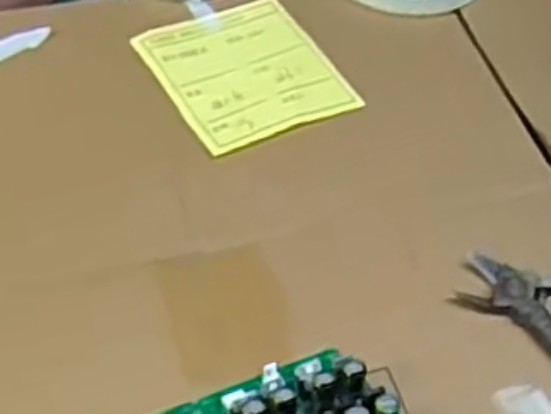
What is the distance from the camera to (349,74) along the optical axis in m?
0.57

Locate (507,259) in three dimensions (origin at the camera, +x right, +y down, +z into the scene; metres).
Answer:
(0.116, 0.026, 0.497)

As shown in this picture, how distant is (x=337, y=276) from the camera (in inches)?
19.05

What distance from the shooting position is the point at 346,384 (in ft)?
1.35

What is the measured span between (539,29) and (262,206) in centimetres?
22.7

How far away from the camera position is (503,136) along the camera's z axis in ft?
1.80

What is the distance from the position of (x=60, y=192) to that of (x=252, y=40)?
15.0cm

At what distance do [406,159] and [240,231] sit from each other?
0.10 metres

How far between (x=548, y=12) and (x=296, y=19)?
0.16 m

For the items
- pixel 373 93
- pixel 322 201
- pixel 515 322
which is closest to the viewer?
pixel 515 322

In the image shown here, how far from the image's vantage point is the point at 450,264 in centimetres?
48.9

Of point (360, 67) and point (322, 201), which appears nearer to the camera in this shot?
point (322, 201)

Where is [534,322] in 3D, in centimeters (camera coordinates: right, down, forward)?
(12.0, 5.3, 45.8)

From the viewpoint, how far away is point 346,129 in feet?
1.79

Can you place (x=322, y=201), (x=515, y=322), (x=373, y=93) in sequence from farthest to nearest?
(x=373, y=93), (x=322, y=201), (x=515, y=322)

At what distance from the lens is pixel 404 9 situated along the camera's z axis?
62.1cm

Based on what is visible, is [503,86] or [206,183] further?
[503,86]

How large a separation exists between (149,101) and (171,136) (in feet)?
0.09

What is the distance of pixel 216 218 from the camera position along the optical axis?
1.650 feet

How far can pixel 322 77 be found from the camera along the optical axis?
0.57 metres

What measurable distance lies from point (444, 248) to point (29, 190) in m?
0.21

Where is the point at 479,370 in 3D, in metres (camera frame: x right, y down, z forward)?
(0.092, 0.073, 0.444)

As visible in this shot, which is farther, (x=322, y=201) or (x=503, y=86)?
(x=503, y=86)
